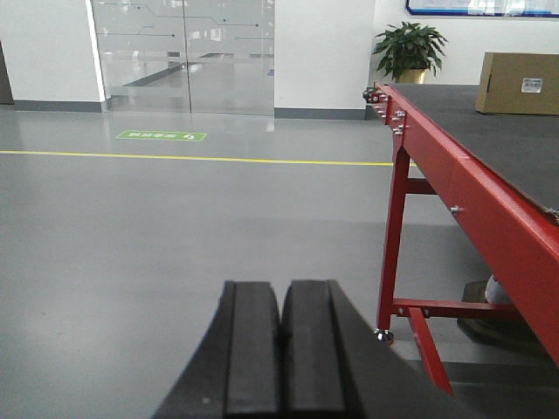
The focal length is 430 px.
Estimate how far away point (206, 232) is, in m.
2.091
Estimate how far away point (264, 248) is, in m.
1.961
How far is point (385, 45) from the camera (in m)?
4.090
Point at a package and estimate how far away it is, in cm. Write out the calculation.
Location: (515, 83)
Edge pixels: (516, 113), (518, 53)
Apparent size = √((518 − 516)² + (113 − 53)²) = 60 px
Actual size ≈ 16.0 cm
Depth = focal length × actual size ÷ apparent size = 430 × 16.0 ÷ 60 = 114.7 cm
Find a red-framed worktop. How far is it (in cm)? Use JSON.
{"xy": [454, 114], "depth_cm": 119.1}
